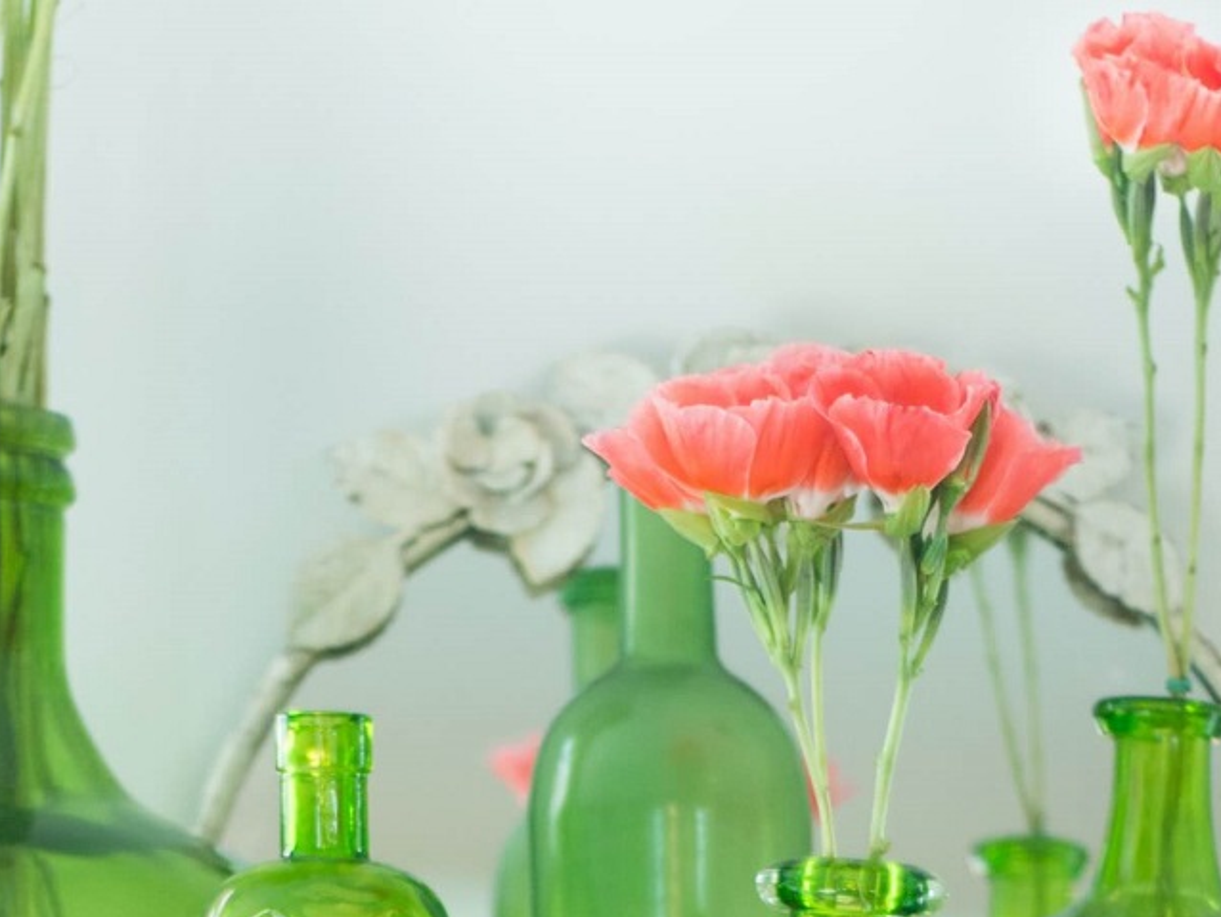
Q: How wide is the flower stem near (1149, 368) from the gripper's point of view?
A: About 0.3 centimetres
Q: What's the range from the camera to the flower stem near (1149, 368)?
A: About 87.5 centimetres
